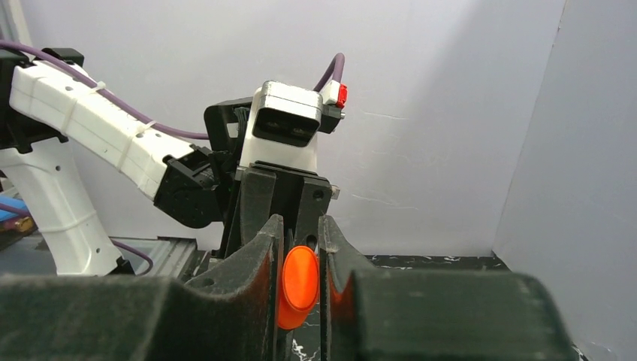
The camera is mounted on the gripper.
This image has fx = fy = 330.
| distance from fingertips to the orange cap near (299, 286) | 38 millimeters. |
